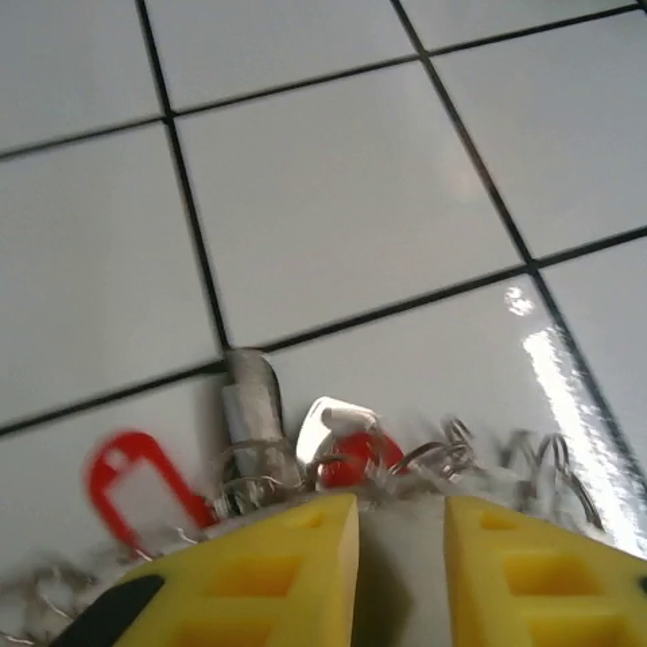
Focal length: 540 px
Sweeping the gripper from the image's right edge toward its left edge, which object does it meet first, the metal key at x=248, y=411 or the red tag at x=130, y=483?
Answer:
the metal key
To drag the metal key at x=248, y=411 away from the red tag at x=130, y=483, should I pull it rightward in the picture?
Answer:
yes
